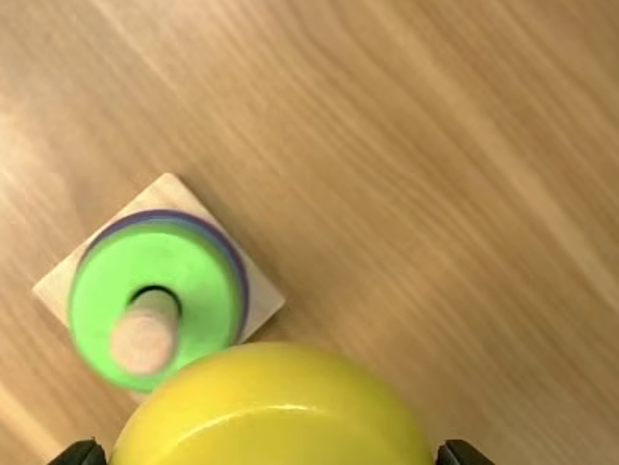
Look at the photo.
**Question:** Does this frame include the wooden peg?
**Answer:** Yes

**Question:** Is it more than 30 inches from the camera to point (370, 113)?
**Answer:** No

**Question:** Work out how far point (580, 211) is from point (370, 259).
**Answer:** 4.9 inches

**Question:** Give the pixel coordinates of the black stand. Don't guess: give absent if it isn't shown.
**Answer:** absent

